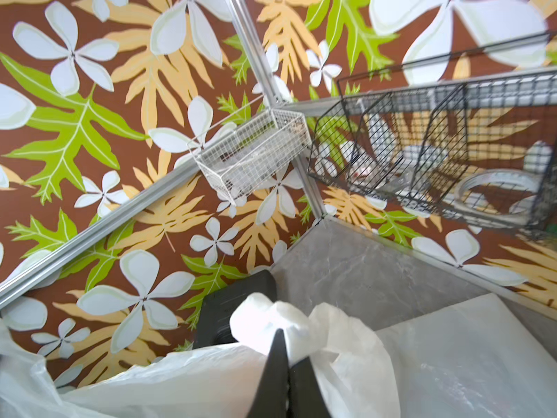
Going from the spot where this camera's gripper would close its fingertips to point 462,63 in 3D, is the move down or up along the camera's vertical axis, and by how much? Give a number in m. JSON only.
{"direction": "up", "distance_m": 0.236}

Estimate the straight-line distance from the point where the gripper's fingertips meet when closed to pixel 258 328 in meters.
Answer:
0.01

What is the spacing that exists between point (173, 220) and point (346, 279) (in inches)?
19.43

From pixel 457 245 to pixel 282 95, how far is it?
1.888 ft

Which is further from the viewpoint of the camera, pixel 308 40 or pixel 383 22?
pixel 308 40

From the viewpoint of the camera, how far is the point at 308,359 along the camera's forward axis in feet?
0.25

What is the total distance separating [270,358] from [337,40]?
51.3 centimetres

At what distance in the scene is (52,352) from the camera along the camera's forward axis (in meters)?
0.57

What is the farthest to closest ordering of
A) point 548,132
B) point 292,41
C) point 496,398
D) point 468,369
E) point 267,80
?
point 267,80, point 292,41, point 468,369, point 496,398, point 548,132

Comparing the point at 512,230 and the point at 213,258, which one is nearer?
the point at 512,230

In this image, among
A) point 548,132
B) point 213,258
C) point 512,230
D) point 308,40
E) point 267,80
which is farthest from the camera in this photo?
point 213,258

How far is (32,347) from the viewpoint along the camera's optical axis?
1.784ft

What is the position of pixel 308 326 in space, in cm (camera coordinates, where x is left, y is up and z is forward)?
(-1.2, -4.2, 9.1)

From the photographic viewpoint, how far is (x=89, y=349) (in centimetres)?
60.8

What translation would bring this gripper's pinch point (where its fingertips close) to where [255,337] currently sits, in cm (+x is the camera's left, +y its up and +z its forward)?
(1.4, 0.0, 0.5)

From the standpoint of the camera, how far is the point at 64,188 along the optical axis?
0.51 m

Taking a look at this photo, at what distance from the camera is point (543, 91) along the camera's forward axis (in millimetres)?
248

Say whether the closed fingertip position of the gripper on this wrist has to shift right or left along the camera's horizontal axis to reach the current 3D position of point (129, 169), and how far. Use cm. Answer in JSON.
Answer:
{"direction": "left", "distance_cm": 35.1}

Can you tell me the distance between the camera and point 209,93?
61.4cm

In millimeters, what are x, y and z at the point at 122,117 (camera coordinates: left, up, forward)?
(345, 188, 530)

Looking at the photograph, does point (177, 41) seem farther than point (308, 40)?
Yes

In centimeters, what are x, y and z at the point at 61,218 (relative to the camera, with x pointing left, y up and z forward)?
(46.1, -1.9, 51.4)

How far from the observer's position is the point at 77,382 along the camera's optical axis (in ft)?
2.01

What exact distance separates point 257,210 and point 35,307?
56.2 centimetres

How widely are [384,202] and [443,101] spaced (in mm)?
321

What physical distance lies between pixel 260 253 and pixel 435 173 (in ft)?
1.88

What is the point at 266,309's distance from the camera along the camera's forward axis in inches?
4.03
